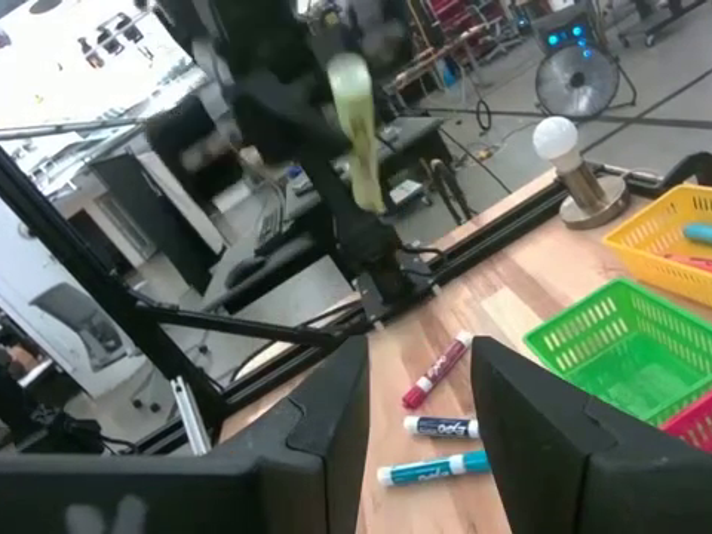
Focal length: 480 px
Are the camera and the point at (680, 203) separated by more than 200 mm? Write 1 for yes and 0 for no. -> 1
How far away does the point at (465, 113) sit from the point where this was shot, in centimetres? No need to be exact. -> 452 cm
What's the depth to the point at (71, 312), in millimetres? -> 3292 mm
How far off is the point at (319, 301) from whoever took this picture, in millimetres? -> 1271 mm
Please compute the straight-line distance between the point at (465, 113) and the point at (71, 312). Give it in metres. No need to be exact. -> 3.64 m
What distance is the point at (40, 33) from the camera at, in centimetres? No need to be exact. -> 355 cm
